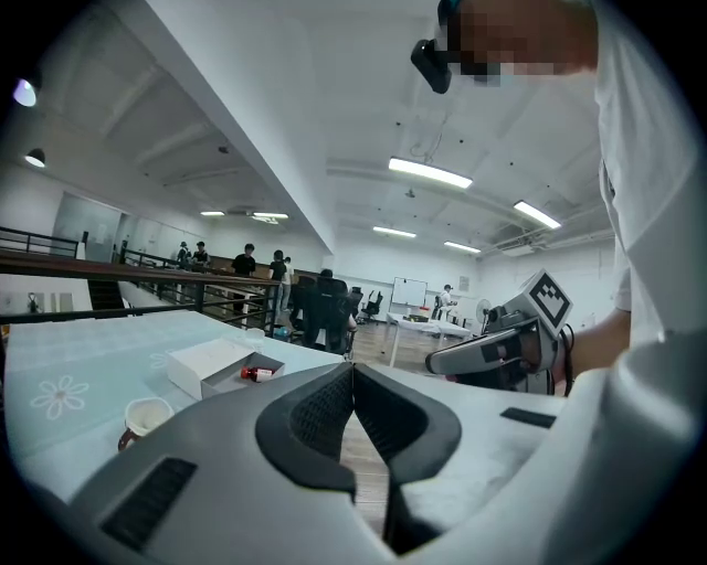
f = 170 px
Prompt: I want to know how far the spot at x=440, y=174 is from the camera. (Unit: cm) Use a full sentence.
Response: Measured from the camera, the spot at x=440, y=174 is 197.2 centimetres away.

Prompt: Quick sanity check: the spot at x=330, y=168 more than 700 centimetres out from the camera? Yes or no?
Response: no

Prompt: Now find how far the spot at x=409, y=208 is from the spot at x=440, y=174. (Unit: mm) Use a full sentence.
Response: The distance of the spot at x=440, y=174 from the spot at x=409, y=208 is about 2279 millimetres.

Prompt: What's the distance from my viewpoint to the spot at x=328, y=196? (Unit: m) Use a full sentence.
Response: The distance from the camera to the spot at x=328, y=196 is 3.806 metres.

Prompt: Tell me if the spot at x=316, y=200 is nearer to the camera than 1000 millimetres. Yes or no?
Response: no

